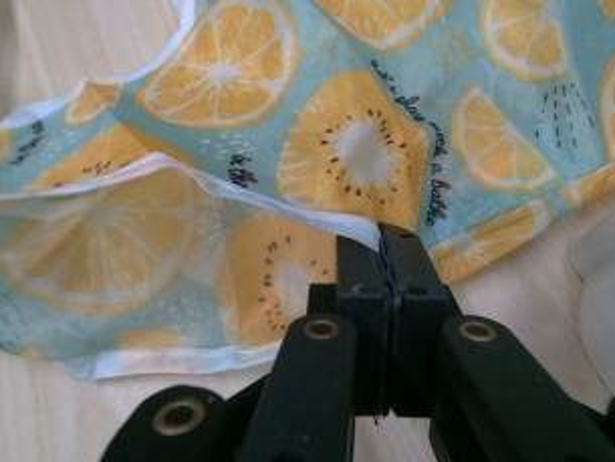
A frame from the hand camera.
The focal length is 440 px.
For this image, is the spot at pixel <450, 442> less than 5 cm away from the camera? No
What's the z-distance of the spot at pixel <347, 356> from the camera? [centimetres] 6.5 cm
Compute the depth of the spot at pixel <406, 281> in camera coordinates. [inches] 3.2 in
